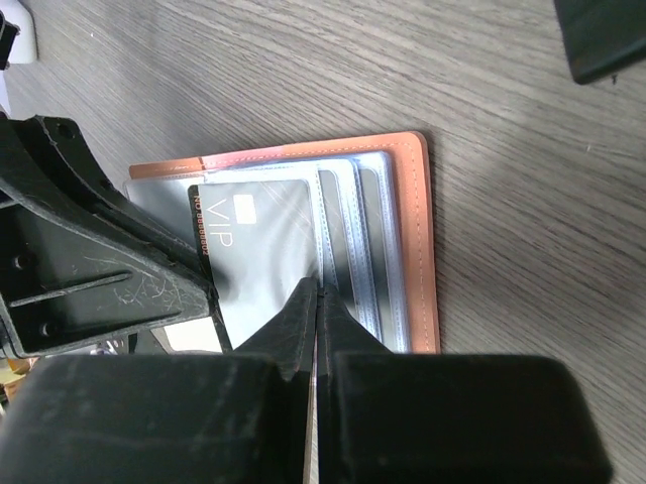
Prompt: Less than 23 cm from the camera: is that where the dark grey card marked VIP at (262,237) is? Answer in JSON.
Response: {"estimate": true}

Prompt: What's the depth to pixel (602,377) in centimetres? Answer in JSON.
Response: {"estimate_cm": 10.7}

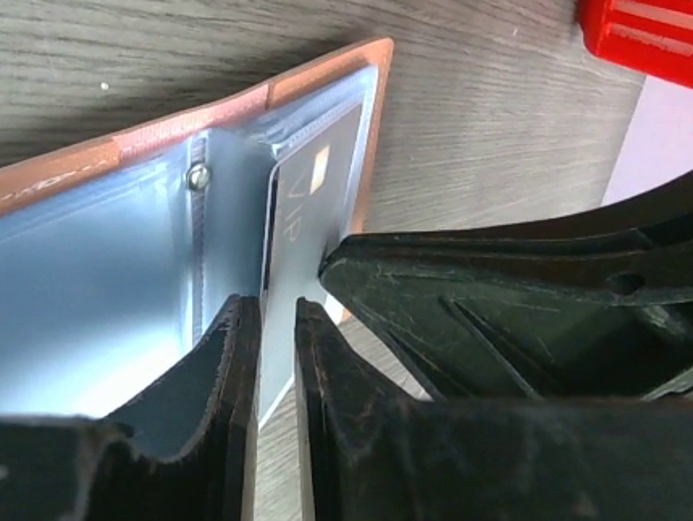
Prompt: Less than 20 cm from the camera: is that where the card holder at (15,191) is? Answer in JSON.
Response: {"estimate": true}

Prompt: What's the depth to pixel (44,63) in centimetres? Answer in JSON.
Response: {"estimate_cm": 10.6}

